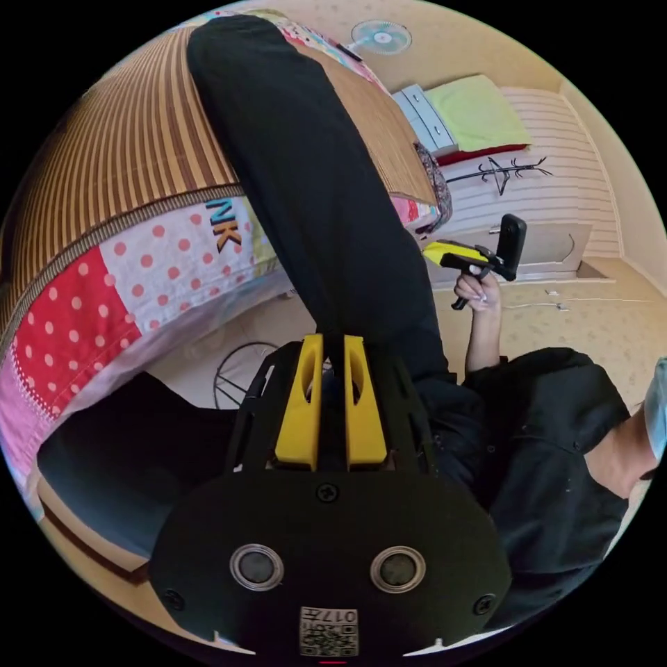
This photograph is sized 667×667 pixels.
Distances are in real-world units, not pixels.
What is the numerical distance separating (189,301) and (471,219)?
2949 millimetres

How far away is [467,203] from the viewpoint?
175.2cm

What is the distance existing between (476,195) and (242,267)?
9.402 feet

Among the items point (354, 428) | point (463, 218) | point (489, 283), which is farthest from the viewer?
point (463, 218)

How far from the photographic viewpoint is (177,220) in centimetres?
10.7

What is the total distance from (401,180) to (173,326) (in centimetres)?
67.1

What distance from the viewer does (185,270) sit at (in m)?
0.13

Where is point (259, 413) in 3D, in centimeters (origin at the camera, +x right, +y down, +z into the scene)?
(-3.1, 2.9, 7.4)

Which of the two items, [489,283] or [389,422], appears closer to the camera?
[389,422]

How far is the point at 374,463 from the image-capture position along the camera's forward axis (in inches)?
2.38

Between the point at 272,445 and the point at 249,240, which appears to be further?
the point at 249,240

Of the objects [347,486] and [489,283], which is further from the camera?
[489,283]

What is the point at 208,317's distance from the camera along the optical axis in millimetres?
198

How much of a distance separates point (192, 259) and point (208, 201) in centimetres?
5.4

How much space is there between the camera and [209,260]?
0.472 ft

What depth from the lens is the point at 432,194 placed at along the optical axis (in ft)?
2.37

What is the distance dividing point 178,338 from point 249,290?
0.10 meters

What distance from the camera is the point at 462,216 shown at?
190.6cm

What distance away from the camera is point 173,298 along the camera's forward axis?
13.2 cm

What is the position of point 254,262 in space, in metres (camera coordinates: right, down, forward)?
(-0.086, -0.084, 0.188)

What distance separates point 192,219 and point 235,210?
1.69 inches

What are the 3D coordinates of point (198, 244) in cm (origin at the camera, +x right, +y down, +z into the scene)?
(-11.6, -8.2, 12.9)

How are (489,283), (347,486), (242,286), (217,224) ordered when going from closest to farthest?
(347,486), (217,224), (242,286), (489,283)
